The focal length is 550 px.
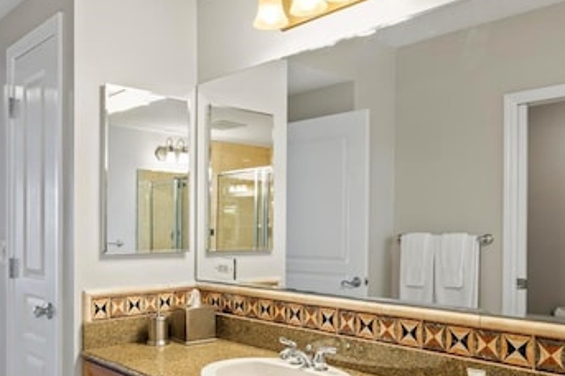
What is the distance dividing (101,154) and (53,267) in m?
0.51

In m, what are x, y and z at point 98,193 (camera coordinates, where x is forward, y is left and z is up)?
(2.18, 0.75, -0.02)

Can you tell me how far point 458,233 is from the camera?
1.71 metres

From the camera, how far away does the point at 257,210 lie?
91.4 inches

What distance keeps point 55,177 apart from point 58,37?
57 cm

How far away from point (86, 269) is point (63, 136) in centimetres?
55

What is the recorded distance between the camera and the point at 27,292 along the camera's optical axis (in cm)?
240

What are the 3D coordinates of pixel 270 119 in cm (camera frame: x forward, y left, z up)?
(228, 6, 27)

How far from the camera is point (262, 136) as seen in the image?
232 cm

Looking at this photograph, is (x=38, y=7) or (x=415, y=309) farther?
(x=38, y=7)

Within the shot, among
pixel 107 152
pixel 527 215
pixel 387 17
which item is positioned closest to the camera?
pixel 527 215

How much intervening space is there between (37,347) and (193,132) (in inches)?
46.7

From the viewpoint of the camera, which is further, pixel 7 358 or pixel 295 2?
pixel 7 358

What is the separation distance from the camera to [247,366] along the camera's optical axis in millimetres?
1914

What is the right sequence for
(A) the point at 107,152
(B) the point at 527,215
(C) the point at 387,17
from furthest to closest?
(A) the point at 107,152 → (C) the point at 387,17 → (B) the point at 527,215

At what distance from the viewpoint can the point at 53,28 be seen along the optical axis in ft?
7.36

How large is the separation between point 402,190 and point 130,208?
1.11 meters

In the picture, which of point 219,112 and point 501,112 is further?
point 219,112

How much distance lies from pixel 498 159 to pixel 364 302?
609mm

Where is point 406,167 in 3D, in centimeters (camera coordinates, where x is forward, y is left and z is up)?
(185, -39, 6)

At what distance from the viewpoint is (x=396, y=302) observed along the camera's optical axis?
1.79 metres

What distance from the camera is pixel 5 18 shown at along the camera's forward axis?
2657 mm

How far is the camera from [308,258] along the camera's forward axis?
2096 mm
